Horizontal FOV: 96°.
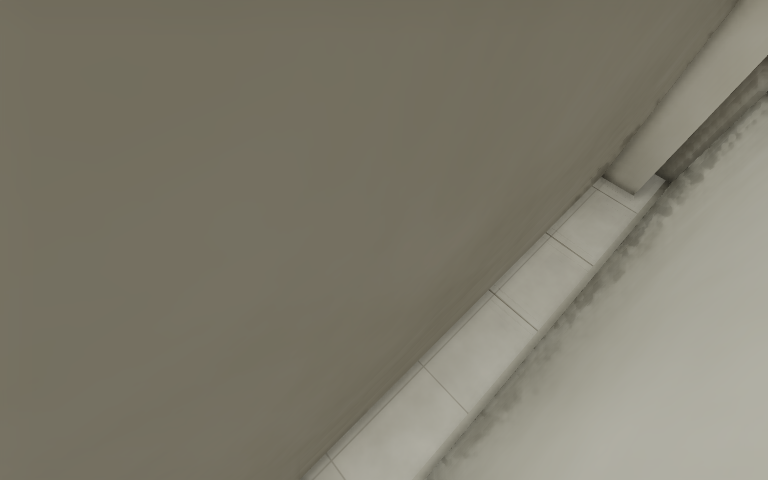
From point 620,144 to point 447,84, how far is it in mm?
1137

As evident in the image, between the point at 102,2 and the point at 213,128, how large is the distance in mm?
39

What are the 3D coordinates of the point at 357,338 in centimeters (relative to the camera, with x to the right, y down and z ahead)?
(-2.9, 10.9, 38.1)

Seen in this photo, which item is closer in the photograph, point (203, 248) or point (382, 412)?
point (203, 248)

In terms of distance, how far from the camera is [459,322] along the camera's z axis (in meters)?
1.020

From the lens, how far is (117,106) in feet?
0.286

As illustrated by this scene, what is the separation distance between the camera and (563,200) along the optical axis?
3.101ft

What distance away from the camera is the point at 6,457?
0.136 metres

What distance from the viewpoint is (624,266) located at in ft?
2.451

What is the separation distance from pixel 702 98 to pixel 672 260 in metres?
0.863

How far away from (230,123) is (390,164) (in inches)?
3.96

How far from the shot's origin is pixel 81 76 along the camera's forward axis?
79 millimetres

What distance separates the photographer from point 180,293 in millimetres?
145

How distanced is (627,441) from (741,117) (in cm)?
133.6

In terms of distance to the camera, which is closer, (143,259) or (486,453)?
(143,259)

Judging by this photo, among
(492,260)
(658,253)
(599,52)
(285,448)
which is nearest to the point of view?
(599,52)

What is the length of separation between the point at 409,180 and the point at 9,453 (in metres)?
0.224

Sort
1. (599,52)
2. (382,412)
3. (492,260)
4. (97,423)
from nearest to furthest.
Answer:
1. (97,423)
2. (599,52)
3. (492,260)
4. (382,412)

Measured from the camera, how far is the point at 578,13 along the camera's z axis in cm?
24.4

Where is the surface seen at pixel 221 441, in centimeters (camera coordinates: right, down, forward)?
(-13.7, 17.0, 29.0)

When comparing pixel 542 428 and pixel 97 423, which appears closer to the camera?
pixel 97 423

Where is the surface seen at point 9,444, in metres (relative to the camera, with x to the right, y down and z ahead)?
(-0.144, 0.079, 0.133)

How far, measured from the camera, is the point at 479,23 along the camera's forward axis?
0.171m
